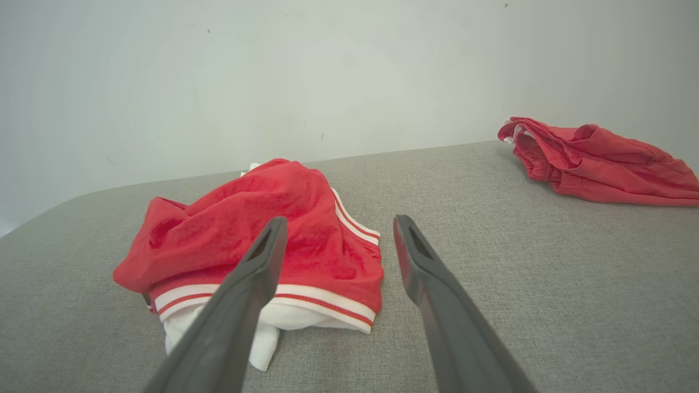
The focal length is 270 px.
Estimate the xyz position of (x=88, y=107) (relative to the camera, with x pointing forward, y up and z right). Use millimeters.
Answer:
(615, 261, -633)

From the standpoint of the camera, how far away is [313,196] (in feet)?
0.79

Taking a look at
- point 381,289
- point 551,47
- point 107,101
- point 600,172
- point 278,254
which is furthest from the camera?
point 107,101

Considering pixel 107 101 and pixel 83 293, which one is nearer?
pixel 83 293

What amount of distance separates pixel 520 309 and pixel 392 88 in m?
0.51

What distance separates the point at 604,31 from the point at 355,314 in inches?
27.50

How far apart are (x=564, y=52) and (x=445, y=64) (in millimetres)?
229

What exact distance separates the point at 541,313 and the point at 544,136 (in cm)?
21.1

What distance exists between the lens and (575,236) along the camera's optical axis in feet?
0.74

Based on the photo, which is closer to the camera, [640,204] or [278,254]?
[278,254]

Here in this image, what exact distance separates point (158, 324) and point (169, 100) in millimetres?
585

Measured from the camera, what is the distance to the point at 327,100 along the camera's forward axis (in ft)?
1.90

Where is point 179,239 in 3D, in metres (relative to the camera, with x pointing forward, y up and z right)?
(0.181, -0.016, -0.118)

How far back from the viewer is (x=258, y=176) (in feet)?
0.77

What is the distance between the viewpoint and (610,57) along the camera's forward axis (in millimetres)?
495

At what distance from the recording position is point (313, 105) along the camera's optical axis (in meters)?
0.58

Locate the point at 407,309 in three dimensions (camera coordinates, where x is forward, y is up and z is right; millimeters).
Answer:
(192, -67, 41)

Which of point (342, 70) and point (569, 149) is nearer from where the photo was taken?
point (569, 149)

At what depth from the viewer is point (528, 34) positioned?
0.49m

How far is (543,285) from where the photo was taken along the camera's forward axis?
192 mm

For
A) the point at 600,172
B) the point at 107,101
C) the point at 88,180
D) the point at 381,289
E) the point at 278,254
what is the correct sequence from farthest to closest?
1. the point at 88,180
2. the point at 107,101
3. the point at 600,172
4. the point at 381,289
5. the point at 278,254

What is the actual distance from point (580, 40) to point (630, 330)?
58.7cm

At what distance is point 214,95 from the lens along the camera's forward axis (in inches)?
23.14
